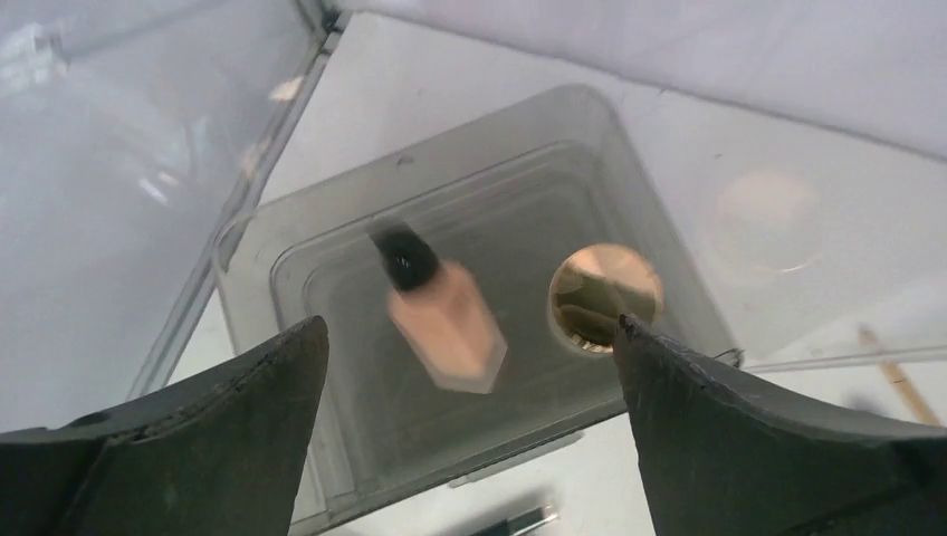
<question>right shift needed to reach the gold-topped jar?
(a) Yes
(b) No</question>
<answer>(a) Yes</answer>
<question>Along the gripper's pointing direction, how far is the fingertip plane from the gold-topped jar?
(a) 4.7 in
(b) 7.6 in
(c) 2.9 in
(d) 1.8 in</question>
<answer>(c) 2.9 in</answer>
